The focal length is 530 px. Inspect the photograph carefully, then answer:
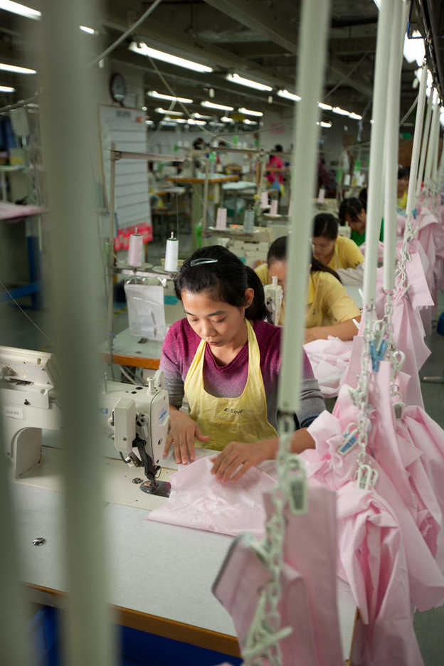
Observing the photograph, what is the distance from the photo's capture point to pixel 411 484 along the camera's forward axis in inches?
51.0

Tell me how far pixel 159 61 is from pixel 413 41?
7.71m

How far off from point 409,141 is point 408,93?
14.4ft

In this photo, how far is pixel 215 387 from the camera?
1.97 m

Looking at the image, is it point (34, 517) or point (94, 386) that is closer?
point (94, 386)

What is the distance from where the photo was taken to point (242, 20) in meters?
4.86

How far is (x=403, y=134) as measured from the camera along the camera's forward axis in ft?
43.0

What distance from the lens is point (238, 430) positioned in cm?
196

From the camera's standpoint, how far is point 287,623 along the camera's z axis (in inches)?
27.8

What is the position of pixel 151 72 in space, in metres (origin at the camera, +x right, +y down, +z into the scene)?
(-1.23, -4.56, 9.33)

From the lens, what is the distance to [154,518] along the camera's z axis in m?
1.47

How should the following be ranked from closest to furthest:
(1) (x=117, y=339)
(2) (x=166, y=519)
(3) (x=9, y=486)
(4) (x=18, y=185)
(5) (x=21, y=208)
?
(3) (x=9, y=486) < (2) (x=166, y=519) < (1) (x=117, y=339) < (5) (x=21, y=208) < (4) (x=18, y=185)

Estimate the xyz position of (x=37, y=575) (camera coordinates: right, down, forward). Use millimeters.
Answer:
(-442, 580, 1273)

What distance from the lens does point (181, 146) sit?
46.1 ft

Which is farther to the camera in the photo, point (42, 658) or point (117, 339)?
point (117, 339)

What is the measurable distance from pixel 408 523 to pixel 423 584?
4.9 inches

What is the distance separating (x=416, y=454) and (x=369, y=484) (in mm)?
180

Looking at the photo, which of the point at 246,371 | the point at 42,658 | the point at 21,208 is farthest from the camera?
the point at 21,208

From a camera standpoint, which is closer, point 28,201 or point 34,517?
point 34,517

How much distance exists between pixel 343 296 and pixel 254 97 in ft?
39.3

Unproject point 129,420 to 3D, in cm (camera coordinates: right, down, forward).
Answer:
(-27, 26, 157)

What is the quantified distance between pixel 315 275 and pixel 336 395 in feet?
3.00

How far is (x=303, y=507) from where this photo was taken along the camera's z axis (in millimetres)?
611
